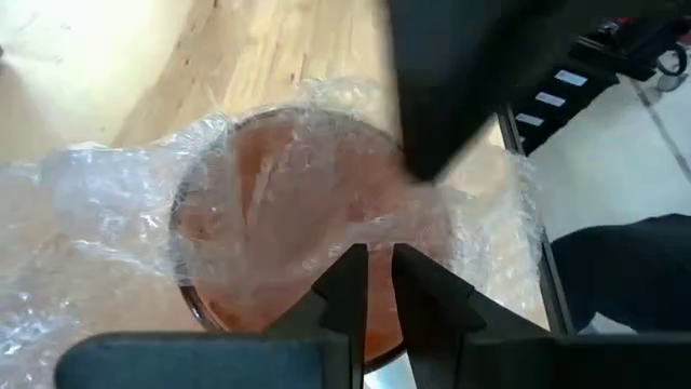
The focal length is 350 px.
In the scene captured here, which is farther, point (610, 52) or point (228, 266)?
point (610, 52)

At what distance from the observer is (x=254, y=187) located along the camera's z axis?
13.0cm

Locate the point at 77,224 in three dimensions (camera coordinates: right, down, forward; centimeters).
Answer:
(-15.6, 1.5, 19.9)

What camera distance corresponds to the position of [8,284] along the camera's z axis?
0.175m

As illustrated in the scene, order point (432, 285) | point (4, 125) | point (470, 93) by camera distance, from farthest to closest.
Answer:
1. point (4, 125)
2. point (470, 93)
3. point (432, 285)

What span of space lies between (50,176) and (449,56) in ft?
0.771

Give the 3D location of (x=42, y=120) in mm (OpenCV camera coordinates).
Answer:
(-201, -51, 227)

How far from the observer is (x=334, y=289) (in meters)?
0.073

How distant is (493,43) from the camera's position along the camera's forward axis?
3.76 inches

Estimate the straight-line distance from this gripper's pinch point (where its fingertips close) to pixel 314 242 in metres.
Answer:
0.033

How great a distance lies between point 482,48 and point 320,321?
83mm

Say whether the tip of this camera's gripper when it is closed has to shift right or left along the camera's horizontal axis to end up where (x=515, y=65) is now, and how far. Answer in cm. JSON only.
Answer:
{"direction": "right", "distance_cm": 3.7}

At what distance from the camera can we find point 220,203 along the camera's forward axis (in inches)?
4.99

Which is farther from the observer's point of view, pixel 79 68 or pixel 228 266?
pixel 79 68

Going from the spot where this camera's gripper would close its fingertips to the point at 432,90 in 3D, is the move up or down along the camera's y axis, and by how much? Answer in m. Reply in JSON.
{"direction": "up", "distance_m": 0.051}

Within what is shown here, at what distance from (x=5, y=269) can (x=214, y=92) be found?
176mm

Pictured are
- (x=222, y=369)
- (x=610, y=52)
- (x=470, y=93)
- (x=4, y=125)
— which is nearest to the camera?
(x=222, y=369)

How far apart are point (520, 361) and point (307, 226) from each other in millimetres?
98

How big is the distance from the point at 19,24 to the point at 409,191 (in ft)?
1.068

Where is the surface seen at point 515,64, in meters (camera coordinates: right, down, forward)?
(0.047, -0.038, 0.098)

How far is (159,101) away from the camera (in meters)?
0.263

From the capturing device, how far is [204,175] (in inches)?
4.87

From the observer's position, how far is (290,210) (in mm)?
132

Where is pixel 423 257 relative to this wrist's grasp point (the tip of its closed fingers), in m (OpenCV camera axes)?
(0.010, -0.003, -0.016)

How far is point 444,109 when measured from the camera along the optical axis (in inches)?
4.31

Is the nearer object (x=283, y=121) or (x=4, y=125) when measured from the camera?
(x=283, y=121)

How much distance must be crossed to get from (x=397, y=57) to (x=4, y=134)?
256 mm
